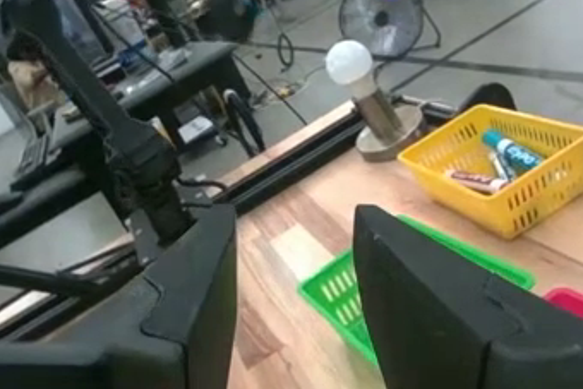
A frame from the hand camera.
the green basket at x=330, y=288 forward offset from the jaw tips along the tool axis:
294 mm.
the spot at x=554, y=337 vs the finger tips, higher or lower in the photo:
Lower.
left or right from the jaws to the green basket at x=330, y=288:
Right.
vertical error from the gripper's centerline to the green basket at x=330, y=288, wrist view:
Down by 236 mm.
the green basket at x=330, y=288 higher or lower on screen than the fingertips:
Lower.
